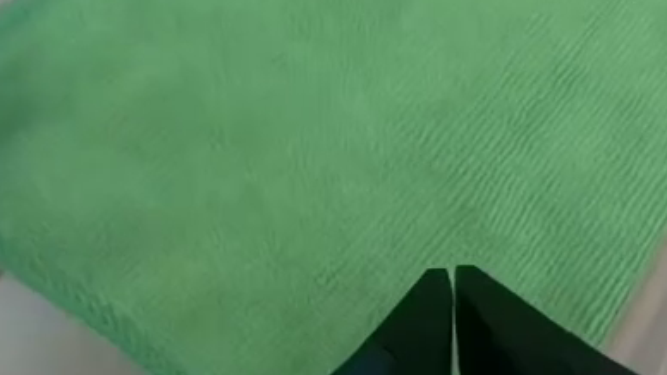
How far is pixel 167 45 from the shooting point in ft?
0.435

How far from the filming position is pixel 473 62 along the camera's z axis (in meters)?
0.143

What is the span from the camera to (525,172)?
0.138m

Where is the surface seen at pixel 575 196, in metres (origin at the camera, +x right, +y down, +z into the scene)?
(0.063, 0.002, 0.139)

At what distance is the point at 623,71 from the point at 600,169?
0.101ft

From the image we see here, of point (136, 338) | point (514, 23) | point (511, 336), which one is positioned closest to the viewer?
point (511, 336)

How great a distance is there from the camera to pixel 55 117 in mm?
126

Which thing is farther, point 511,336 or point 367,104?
point 367,104

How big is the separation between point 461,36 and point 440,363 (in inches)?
3.97

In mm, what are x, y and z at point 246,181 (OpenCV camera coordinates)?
(-19, -1, 128)

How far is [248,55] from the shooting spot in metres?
0.135

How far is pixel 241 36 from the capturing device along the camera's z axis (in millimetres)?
135

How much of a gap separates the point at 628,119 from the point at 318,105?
3.36 inches

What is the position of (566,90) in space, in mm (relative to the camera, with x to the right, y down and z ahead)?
(63, -26, 145)

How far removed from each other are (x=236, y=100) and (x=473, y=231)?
64 mm

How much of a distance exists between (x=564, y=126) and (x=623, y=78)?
0.025m

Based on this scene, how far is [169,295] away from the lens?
12.1 cm

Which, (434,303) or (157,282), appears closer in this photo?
(434,303)

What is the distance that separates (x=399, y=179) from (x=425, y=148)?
1.1 cm

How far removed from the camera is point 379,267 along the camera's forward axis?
12.8cm

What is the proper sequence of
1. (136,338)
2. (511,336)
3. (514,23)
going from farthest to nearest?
(514,23) → (136,338) → (511,336)

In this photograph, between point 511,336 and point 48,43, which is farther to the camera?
point 48,43

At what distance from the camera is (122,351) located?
4.64 inches
